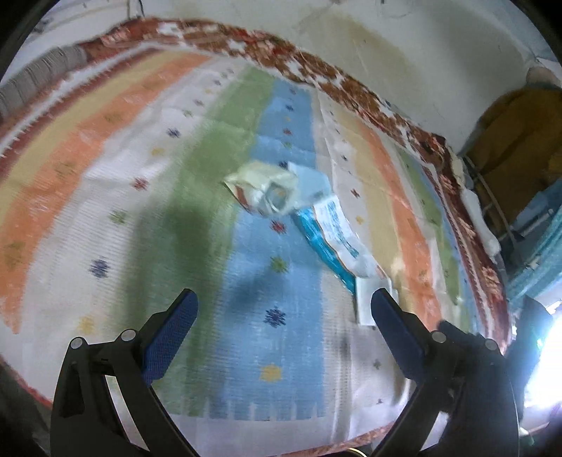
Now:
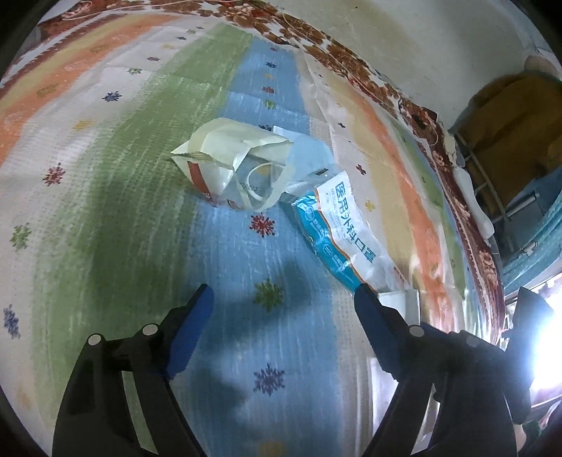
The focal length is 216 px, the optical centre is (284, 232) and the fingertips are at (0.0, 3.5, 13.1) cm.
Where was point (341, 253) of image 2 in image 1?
[330, 249]
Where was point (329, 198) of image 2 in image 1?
[323, 212]
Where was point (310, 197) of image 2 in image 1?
[309, 210]
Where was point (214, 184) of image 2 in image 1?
[251, 200]
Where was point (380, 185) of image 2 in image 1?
[373, 206]
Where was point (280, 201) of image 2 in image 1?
[290, 212]
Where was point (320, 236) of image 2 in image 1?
[315, 235]
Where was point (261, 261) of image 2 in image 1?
[277, 247]
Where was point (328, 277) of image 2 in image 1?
[320, 262]
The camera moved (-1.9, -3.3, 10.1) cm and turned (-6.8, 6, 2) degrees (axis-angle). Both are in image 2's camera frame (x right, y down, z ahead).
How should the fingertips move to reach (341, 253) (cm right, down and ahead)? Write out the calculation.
In image 1: (330, 249)
Lens distortion: small
With the camera's turn undone = (330, 249) rotated by (6.8, -6, -2) degrees = (307, 222)
Disparity in x = 307 − 341 = -34 px
Pixels from centre = 307 − 284 = 23 px
Depth = (focal length × move right − pixels from centre × move ahead) / disparity = (216 × (-1.9) − 23 × 10.1) / (-34) = (-410.4 − 232.3) / (-34) = -642.7 / (-34) = 18.9 cm
Right of the camera = (x − centre x) × depth / focal length = (341 − 284) × 18.9 / 216 = 5.0 cm
Down from the camera = (y − centre y) × depth / focal length = (253 − 232) × 18.9 / 216 = 1.8 cm
From the fingertips = (right, down, depth) − fingertips = (5.0, 1.8, 18.9) − (0.0, 3.5, 13.1) = (5.0, -1.7, 5.8) cm
If I closed now, would that point be between the fingertips? no
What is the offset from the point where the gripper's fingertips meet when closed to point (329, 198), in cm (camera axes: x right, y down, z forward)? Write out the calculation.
In image 1: (323, 212)
Lens distortion: small
With the camera's turn undone = (323, 212) rotated by (6.8, -6, -2) degrees = (299, 185)
Disparity in x = 299 − 329 = -30 px
Pixels from centre = 299 − 284 = 15 px
Depth = (focal length × move right − pixels from centre × move ahead) / disparity = (216 × (-1.9) − 15 × 10.1) / (-30) = (-410.4 − 151.5) / (-30) = -561.9 / (-30) = 18.7 cm
Right of the camera = (x − centre x) × depth / focal length = (329 − 284) × 18.7 / 216 = 3.9 cm
Down from the camera = (y − centre y) × depth / focal length = (198 − 232) × 18.7 / 216 = -2.9 cm
From the fingertips = (right, down, depth) − fingertips = (3.9, -2.9, 18.7) − (0.0, 3.5, 13.1) = (3.9, -6.4, 5.6) cm
If I closed now, would that point be between the fingertips? no
